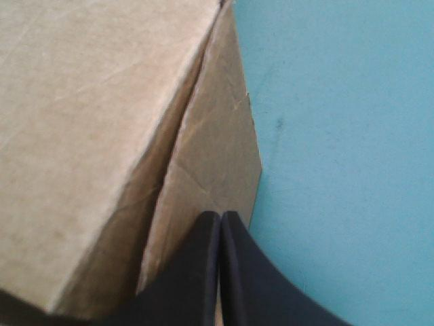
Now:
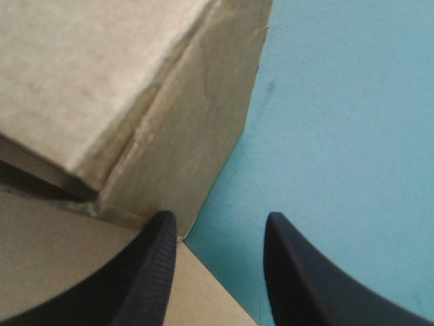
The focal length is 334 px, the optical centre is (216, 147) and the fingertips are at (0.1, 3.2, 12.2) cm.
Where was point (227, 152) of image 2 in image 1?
[251, 200]
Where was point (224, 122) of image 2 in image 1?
[236, 184]
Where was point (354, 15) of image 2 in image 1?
[347, 34]
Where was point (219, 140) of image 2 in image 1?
[237, 200]
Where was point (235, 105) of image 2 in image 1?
[241, 164]
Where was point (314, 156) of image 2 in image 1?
[336, 183]
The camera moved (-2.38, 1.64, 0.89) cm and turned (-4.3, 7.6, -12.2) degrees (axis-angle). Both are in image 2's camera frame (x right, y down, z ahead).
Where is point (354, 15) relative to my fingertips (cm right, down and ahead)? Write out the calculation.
In image 1: (347, 34)
Lens distortion: small
With the camera's turn undone = (347, 34) rotated by (4.3, -7.6, 12.2) degrees = (324, 37)
Shift in x = 324 − 354 = -30 px
Pixels from centre = 324 − 216 = 108 px
Depth = (focal length × move right − pixels from centre × move ahead) ÷ shift = (334 × (-2.38) − 108 × 0.89) ÷ (-30) = (-794.92 − 96.12) ÷ (-30) = -891.04 ÷ (-30) = 29.7 cm
Right of the camera ≈ 12.1 cm
Down from the camera ≈ -11.6 cm
From the fingertips = (right, down, depth) − fingertips = (12.1, -11.6, 29.7) − (0.1, 3.2, 12.2) = (12.0, -14.8, 17.5) cm
Between the fingers? no
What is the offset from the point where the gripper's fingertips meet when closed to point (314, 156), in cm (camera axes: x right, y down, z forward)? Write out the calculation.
In image 1: (336, 183)
Lens distortion: small
With the camera's turn undone = (336, 183) rotated by (4.3, -7.6, 12.2) degrees = (280, 176)
Shift in x = 280 − 314 = -34 px
Pixels from centre = 280 − 216 = 64 px
Depth = (focal length × move right − pixels from centre × move ahead) ÷ shift = (334 × (-2.38) − 64 × 0.89) ÷ (-34) = (-794.92 − 56.96) ÷ (-34) = -851.88 ÷ (-34) = 25.1 cm
Right of the camera = (x − centre x) × depth ÷ focal length = (314 − 216) × 25.1 ÷ 334 = 7.4 cm
Down from the camera = (y − centre y) × depth ÷ focal length = (156 − 147) × 25.1 ÷ 334 = 0.7 cm
From the fingertips = (right, down, depth) − fingertips = (7.4, 0.7, 25.1) − (0.1, 3.2, 12.2) = (7.3, -2.5, 12.9) cm
Between the fingers? no
